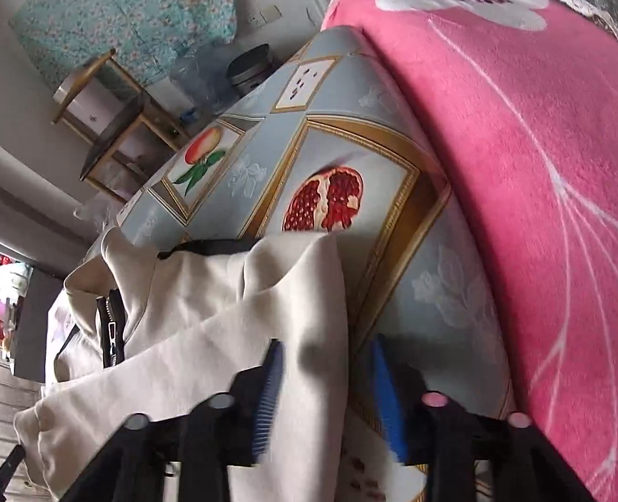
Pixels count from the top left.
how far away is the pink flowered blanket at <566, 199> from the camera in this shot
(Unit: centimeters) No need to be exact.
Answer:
10 cm.
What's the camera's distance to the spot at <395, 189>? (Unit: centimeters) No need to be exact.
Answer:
15 cm.
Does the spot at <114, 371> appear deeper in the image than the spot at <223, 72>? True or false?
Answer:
False.
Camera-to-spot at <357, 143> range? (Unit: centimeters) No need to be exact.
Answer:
17 cm.
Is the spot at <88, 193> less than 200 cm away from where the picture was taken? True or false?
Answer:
True.
